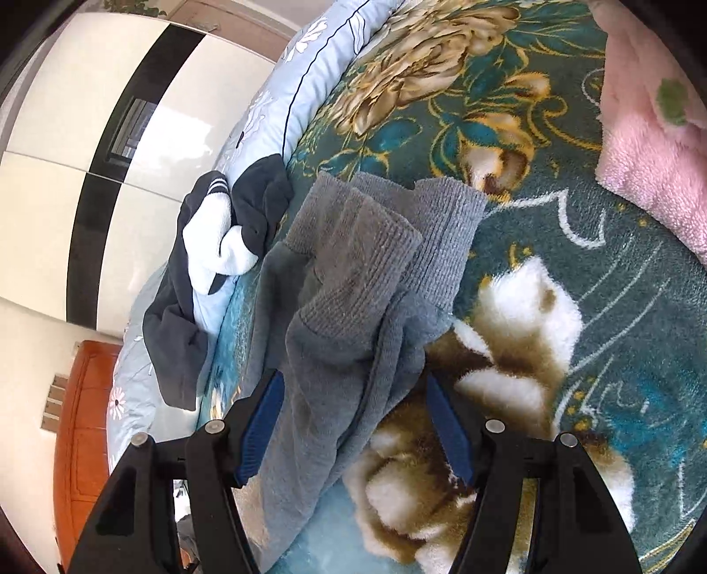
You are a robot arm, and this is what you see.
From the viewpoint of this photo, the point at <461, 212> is 10.3 cm away.
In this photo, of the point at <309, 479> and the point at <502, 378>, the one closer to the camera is the point at <502, 378>.
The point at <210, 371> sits 39.6 cm from the camera.
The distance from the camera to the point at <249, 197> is 26.5 cm.
